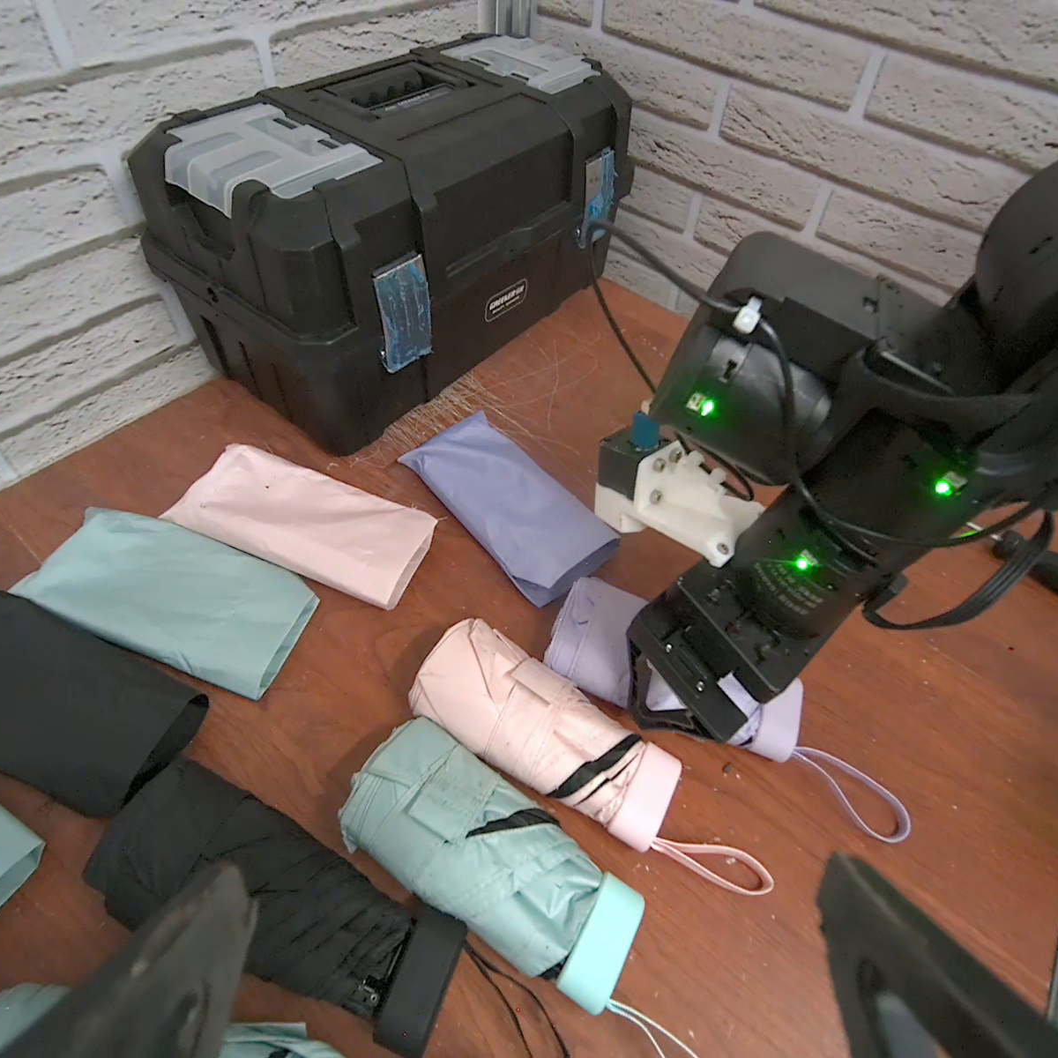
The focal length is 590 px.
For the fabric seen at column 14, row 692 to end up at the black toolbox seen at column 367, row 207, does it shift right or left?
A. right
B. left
A
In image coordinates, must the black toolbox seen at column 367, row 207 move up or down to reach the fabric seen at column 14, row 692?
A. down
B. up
A
